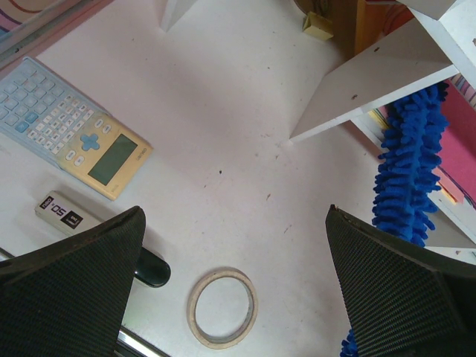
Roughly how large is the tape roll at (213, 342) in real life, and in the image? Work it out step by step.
Physical span ≈ 9.5 cm
Edges: (194, 336), (250, 280)
Apparent span = √((250 − 194)² + (336 − 280)²) = 79 px
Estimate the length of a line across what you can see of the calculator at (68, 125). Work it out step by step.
Physical span ≈ 8.0 cm
Edges: (44, 159), (88, 99)
Apparent span = √((88 − 44)² + (159 − 99)²) = 74 px
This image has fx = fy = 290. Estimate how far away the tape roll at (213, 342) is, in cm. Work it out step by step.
Depth = focal length × physical span ÷ apparent span = 290 × 9.5 ÷ 79 = 34.9 cm
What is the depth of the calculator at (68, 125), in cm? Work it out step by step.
Depth = focal length × physical span ÷ apparent span = 290 × 8.0 ÷ 74 = 31.4 cm
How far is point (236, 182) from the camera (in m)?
0.408
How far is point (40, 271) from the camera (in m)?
0.071
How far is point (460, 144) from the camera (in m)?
0.422
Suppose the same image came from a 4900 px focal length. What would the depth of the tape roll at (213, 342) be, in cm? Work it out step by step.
Depth = focal length × physical span ÷ apparent span = 4900 × 9.5 ÷ 79 = 589.2 cm
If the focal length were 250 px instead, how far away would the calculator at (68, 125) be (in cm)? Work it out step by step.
Depth = focal length × physical span ÷ apparent span = 250 × 8.0 ÷ 74 = 27.0 cm
